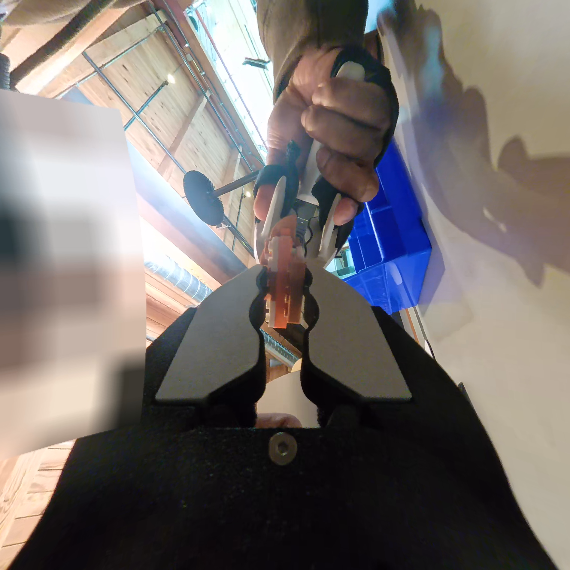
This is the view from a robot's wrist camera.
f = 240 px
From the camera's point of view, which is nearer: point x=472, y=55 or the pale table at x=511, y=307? Point x=472, y=55.
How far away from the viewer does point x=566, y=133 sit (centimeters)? Estimated at 7.6 cm.
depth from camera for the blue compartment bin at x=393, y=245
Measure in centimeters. 25.8 cm or so.
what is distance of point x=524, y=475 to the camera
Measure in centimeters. Somewhere near 18.4 cm.
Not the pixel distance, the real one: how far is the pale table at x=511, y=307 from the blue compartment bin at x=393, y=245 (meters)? 0.134 m or so.
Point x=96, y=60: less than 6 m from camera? yes
